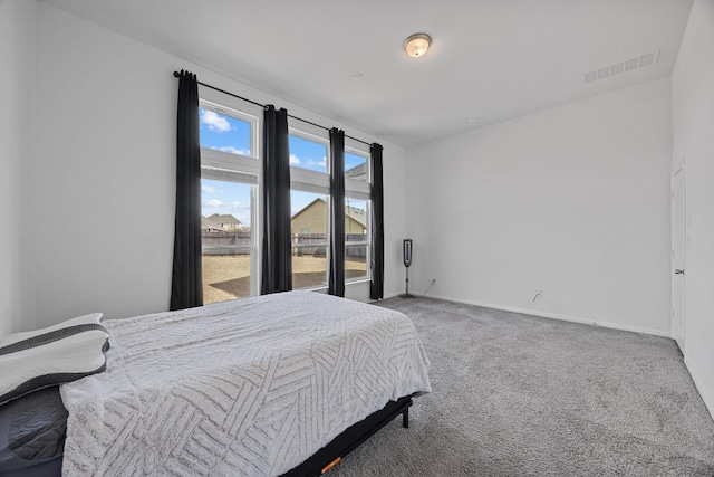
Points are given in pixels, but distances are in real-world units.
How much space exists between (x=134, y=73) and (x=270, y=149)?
1427 mm

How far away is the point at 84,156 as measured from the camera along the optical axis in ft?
7.86

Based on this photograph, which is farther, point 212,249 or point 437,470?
point 212,249

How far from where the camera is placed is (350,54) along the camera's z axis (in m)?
2.85

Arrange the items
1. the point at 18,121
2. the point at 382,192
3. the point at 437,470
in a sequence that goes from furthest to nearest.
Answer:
1. the point at 382,192
2. the point at 18,121
3. the point at 437,470

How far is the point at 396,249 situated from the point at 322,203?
203cm

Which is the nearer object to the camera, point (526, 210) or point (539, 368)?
point (539, 368)

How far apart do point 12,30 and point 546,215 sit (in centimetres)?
569

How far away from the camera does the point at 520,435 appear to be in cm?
174

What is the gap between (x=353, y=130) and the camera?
4875 mm

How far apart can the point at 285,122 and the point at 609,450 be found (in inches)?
166

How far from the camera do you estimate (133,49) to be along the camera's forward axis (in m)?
2.65

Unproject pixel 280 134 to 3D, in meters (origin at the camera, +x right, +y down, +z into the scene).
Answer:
(-1.00, -1.36, 3.66)

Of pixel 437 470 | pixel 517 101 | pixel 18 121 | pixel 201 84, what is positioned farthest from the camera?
pixel 517 101

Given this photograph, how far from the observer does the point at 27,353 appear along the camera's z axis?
3.65 ft

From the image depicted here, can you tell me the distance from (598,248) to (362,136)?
13.0ft

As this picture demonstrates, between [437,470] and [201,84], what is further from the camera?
[201,84]

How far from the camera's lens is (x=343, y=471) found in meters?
1.47

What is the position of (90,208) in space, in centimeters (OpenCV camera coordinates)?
(-231, -26, 242)

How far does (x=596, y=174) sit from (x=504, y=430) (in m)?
3.73

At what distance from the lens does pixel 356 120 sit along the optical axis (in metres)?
4.55

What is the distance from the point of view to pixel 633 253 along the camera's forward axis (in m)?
3.57

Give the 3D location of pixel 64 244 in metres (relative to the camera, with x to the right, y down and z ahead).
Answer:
(-2.42, 0.05, 2.30)
